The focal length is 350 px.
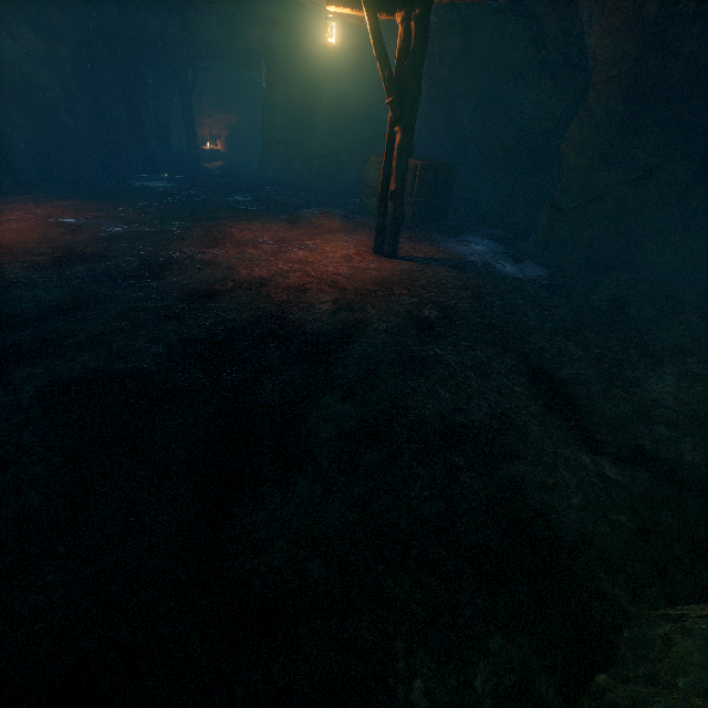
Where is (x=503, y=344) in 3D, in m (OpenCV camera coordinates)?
(2.08, -0.13, 4.91)

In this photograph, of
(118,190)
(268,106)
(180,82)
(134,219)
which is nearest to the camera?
(134,219)

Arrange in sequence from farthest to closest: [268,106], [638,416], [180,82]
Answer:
[180,82] > [268,106] > [638,416]

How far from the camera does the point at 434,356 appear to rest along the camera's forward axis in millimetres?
4328

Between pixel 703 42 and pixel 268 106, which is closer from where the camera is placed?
pixel 703 42

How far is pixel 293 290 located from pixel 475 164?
10239 mm

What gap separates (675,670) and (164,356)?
4574 mm

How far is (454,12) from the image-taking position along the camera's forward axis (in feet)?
31.2

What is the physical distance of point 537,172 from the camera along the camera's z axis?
10.7 meters

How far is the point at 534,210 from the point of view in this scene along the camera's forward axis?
1057 centimetres

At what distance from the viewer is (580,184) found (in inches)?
299

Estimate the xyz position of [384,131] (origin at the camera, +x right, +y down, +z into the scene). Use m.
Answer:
(1.21, -8.89, 14.12)

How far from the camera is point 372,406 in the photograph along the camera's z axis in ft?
11.5

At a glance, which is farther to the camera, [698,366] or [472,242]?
[472,242]

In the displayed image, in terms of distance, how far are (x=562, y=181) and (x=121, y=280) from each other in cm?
912

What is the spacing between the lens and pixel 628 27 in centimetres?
619

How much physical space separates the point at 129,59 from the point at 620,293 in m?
18.0

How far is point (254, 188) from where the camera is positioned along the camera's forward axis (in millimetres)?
13961

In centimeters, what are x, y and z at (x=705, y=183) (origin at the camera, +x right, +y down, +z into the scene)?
(748, -364, 754)

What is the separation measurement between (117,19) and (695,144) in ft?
56.6

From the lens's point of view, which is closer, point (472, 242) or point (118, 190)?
point (472, 242)

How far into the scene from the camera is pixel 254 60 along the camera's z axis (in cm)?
1373

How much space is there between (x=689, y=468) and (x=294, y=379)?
3.89 metres
